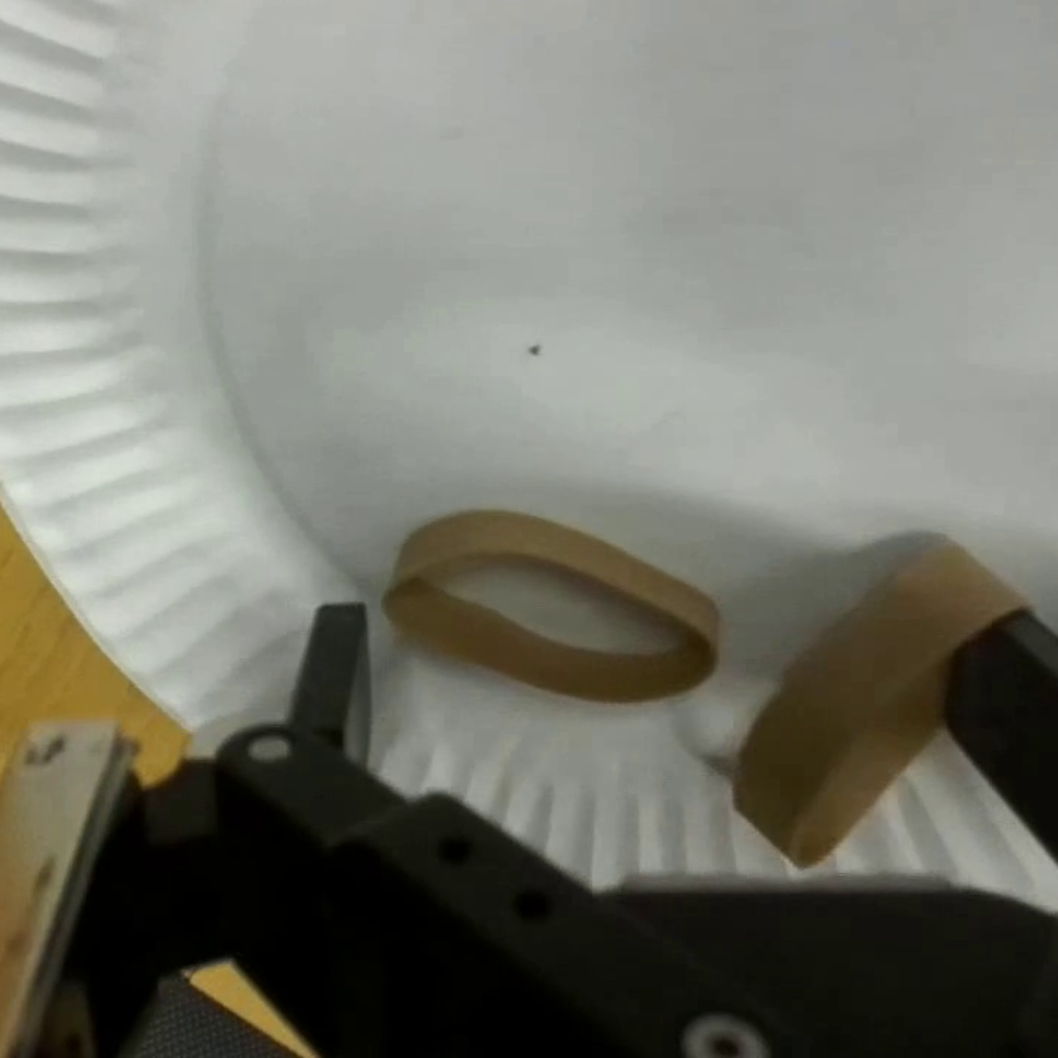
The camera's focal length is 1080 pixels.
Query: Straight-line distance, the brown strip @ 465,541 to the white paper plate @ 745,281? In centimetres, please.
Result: Roughly 6.0 centimetres.
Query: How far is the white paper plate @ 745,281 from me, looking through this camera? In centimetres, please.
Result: Roughly 15.1 centimetres.
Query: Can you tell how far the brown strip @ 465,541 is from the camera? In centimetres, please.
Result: Roughly 17.8 centimetres.
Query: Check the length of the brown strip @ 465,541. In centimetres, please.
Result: Roughly 5.6 centimetres.
